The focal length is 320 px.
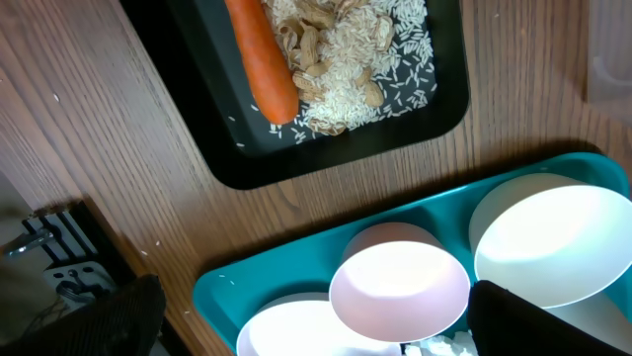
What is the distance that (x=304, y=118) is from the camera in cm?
25.3

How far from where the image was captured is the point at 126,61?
0.803 feet

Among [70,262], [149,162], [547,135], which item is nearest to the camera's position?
[547,135]

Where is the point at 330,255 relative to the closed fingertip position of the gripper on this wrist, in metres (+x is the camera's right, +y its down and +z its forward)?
(0.014, 0.043, 0.223)

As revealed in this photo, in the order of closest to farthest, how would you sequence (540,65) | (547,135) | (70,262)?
(540,65), (547,135), (70,262)

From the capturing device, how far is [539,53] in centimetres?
22.6

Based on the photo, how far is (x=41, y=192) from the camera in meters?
0.305

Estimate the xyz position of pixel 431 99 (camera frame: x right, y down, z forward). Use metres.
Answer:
(0.086, -0.060, 0.241)

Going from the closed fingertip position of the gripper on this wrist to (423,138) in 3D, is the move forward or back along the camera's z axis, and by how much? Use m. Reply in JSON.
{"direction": "forward", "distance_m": 0.129}

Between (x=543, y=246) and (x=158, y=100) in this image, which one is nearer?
(x=158, y=100)

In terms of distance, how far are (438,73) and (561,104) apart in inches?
3.92

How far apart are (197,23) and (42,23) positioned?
0.118m

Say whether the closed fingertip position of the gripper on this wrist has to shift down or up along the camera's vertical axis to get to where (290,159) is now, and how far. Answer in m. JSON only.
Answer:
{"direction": "up", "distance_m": 0.049}

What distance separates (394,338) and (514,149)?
199 mm

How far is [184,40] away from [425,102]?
0.601 feet

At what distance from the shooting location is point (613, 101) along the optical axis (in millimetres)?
238

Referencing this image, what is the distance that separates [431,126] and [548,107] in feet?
0.319

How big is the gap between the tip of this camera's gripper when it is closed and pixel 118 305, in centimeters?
5.0

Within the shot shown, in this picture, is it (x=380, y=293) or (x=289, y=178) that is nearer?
(x=289, y=178)

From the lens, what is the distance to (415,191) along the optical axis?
0.283 metres

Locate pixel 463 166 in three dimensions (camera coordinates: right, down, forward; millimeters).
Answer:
(123, -10, 269)

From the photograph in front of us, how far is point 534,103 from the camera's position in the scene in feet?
0.793

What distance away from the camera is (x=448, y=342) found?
32.1 cm

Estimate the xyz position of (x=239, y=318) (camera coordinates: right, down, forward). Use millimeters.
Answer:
(-89, 161, 368)

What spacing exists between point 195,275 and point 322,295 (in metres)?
0.139

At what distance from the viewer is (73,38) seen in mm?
239

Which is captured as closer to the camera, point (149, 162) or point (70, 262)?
point (149, 162)
